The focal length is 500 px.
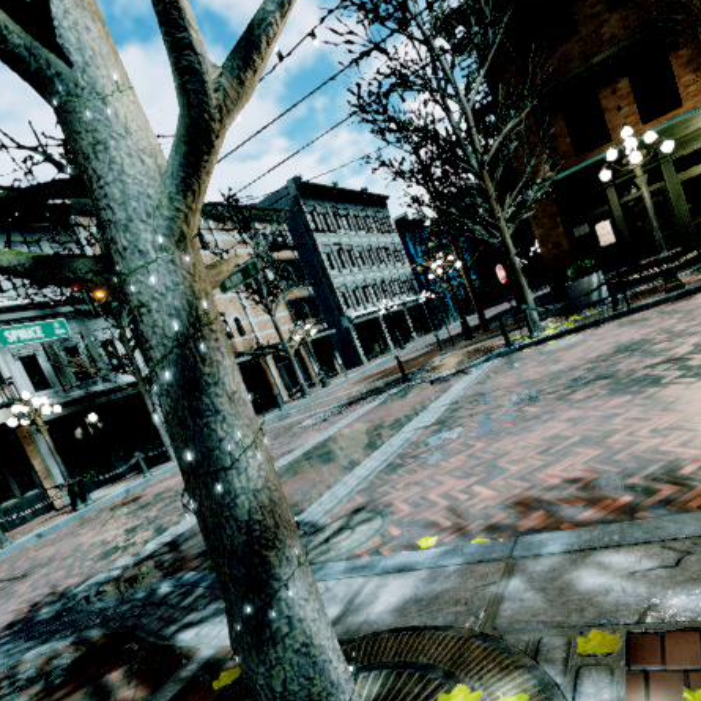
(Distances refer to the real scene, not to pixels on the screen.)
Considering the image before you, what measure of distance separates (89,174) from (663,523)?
3.02 metres

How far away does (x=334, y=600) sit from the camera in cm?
312

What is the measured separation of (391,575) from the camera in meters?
3.14

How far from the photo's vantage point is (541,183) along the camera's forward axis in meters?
15.5

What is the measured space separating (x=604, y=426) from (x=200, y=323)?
14.0 feet

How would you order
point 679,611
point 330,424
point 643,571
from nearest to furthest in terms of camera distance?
1. point 679,611
2. point 643,571
3. point 330,424

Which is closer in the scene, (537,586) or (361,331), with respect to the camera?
(537,586)

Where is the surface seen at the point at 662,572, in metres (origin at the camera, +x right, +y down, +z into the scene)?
(1.43, 1.02, 2.11)

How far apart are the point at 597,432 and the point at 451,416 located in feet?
11.3

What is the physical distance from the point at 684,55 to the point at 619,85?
157cm

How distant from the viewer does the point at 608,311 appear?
12.1 meters

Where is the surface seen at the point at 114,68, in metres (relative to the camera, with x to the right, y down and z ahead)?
(-0.84, -1.00, 2.02)

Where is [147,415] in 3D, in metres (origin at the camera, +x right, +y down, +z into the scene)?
(-8.71, 2.93, 22.40)

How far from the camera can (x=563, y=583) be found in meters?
2.33

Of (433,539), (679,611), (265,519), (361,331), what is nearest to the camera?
(265,519)

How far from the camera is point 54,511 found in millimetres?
17989

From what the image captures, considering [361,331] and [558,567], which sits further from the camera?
[361,331]

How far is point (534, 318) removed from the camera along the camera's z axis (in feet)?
43.4

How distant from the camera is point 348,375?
2972 centimetres

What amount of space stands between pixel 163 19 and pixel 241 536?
1.54 meters

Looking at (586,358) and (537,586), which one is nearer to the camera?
(537,586)

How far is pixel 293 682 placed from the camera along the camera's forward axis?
1.60m

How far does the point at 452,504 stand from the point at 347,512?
4.58ft
